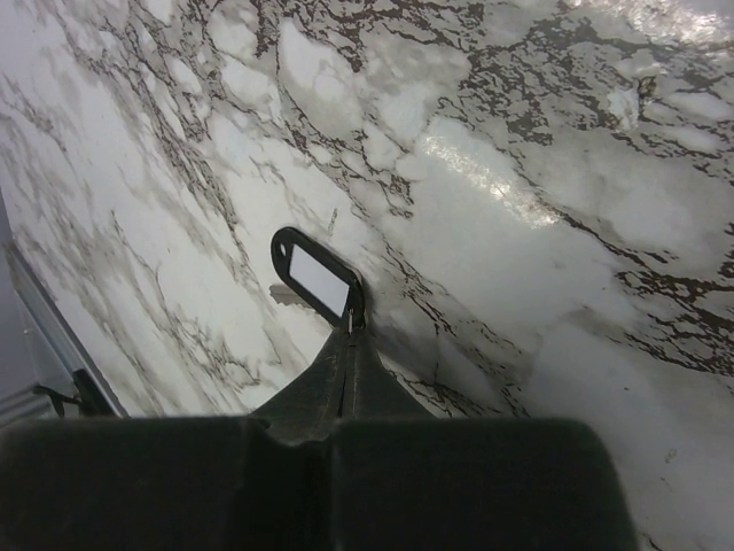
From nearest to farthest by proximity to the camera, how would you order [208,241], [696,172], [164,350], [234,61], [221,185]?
[696,172] < [234,61] < [221,185] < [208,241] < [164,350]

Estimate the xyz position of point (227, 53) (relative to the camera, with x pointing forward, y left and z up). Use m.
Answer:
(0.155, 0.049, 0.078)

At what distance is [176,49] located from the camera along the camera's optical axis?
174 mm

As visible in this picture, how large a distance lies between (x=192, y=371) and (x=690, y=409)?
250mm

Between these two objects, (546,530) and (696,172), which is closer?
(546,530)

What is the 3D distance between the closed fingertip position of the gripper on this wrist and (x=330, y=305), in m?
0.014

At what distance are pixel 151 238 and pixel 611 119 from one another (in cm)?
23.1

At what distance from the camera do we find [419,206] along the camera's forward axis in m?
0.123

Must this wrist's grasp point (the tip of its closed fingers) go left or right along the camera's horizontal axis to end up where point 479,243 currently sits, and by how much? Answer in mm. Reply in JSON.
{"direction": "right", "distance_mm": 34}

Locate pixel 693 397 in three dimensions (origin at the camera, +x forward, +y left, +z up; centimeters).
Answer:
(9.3, -6.8, -2.5)

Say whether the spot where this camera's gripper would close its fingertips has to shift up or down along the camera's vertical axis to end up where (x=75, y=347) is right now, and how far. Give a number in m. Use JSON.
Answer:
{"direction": "down", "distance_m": 0.053}

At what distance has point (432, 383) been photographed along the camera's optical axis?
0.141 metres

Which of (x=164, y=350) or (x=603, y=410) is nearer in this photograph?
(x=603, y=410)

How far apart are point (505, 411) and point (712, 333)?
0.182 feet

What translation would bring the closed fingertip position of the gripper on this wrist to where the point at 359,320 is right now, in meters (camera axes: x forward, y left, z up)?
(0.000, -0.003, 0.005)

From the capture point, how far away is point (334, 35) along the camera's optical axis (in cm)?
12.3

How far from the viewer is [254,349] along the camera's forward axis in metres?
0.210

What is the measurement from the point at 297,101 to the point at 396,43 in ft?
0.135

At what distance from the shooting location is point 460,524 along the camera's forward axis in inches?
1.15

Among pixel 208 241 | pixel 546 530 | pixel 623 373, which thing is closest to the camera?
pixel 546 530

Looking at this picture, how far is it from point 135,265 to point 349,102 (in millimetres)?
207

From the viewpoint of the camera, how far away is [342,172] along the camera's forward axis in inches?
5.41

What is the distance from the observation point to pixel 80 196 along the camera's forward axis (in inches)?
11.88

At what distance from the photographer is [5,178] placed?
0.429m

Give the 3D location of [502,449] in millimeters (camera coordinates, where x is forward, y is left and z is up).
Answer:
(32, -10, -12)

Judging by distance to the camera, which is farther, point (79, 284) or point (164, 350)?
point (79, 284)

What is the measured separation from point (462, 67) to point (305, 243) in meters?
0.078
